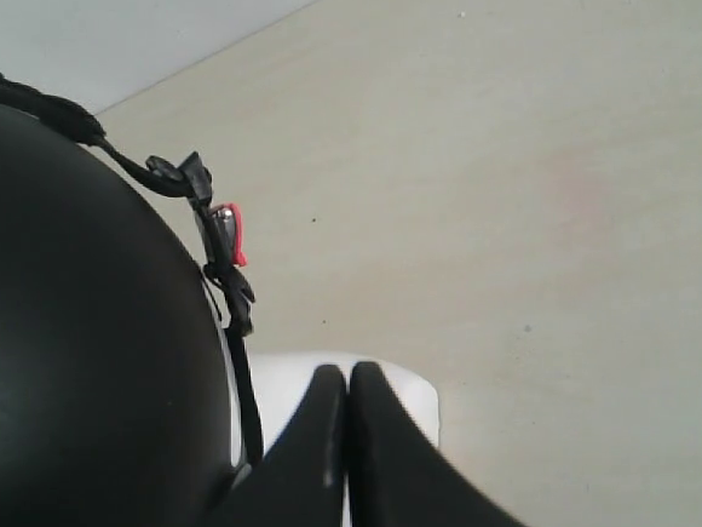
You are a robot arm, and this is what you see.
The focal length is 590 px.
Q1. Is pixel column 297, row 158 further back in the scene than the chin strap seen at column 223, row 240? Reply YES or NO.
A1. YES

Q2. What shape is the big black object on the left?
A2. Rounded, like a dome

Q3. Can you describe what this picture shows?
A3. A large rounded black object with a black strap and a buckle with a red part sits on the left, with dark gripper fingers at the bottom, a white rounded-corner item behind them, and a pale beige surface all around.

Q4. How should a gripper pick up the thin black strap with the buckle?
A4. Pinch the strap gently between the fingers and lift slowly, since it may be attached to the black object beside it.

Q5. What's the depth of pixel column 614, row 442 in this frame (cm)? Round it. Just the number.
A5. 34

